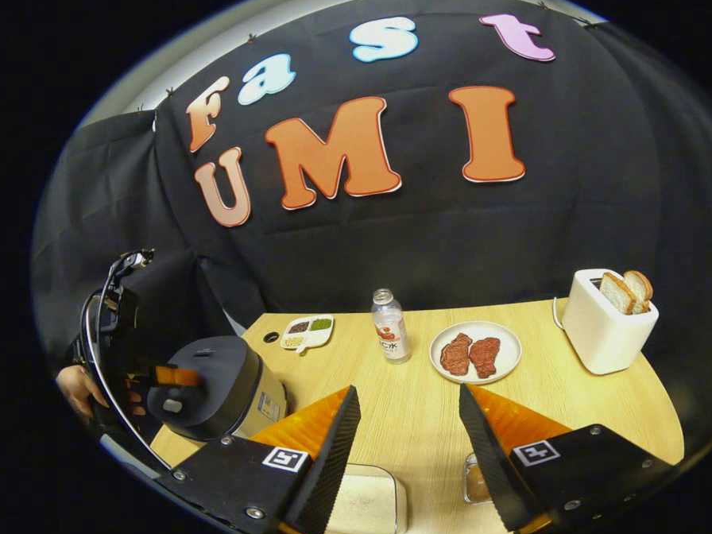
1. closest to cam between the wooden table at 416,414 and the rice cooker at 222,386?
rice cooker
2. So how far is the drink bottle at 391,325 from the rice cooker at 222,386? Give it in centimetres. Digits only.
33.5
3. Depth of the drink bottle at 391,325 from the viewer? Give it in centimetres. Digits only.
48.0
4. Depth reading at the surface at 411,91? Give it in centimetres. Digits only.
46.9
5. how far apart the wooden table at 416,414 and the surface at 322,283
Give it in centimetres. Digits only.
53.8
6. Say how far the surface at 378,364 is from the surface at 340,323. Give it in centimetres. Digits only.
25.0
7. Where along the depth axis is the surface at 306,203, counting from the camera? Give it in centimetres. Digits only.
69.8
